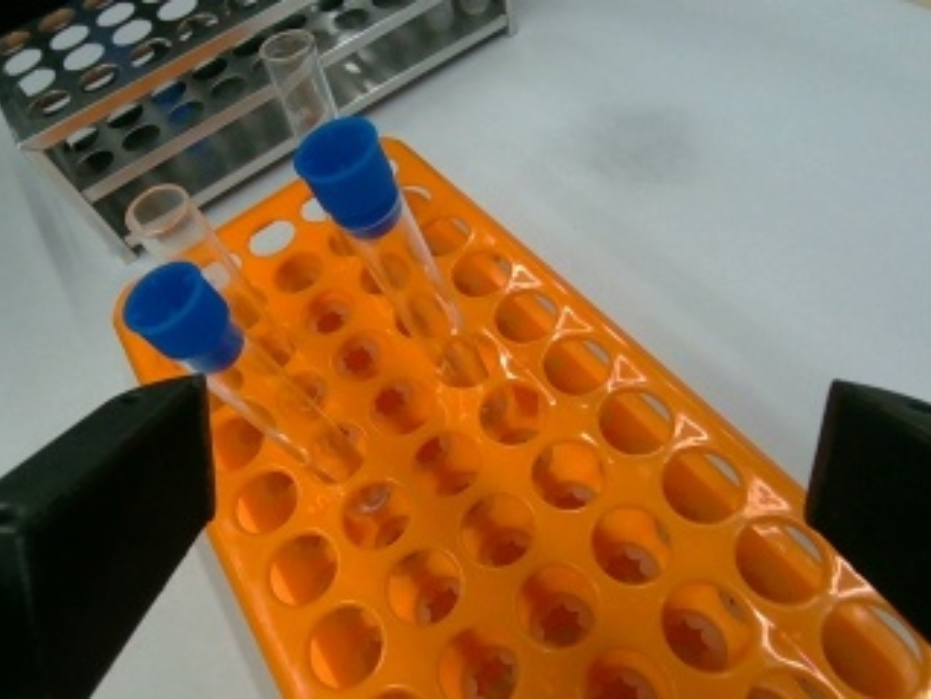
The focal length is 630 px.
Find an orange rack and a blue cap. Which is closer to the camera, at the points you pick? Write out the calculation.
Orange rack: at (589, 560), depth ≈ 14.7 cm
Blue cap: at (176, 313), depth ≈ 11.6 cm
Depths: 11.6 < 14.7
Closer to the camera: blue cap
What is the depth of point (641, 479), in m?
0.15
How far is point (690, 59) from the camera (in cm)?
31.3
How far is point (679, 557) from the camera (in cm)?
14.4
